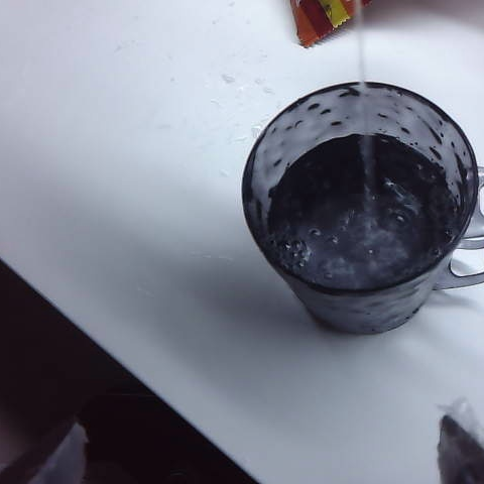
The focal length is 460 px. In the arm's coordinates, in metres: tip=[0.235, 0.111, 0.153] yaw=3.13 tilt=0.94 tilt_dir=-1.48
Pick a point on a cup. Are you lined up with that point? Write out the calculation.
Cup: pixel (387, 113)
Spot straight below the gripper: (326, 422)
Error right in the picture ≈ 0.031 m
Error up in the picture ≈ 0.108 m
Picture right, in the arm's axes = (cos(yaw), sin(yaw)) = (cos(3.13), sin(3.13)) = (-1.000, 0.012)
Picture up, in the arm's axes = (-sin(yaw), cos(yaw)) = (-0.012, -1.000)
Move = error right * picture right + error up * picture up = 0.031 * (-1.000, 0.012) + 0.108 * (-0.012, -1.000) = (-0.032, -0.108) m
New position = tip + move = (0.235, 0.111) + (-0.032, -0.108) = (0.203, 0.003) m
Length of the move = sqrt((-0.032)^2 + (-0.108)^2) = 0.113 m
Lined up (within 0.02 m)? 0.113 >= 0.02, so no
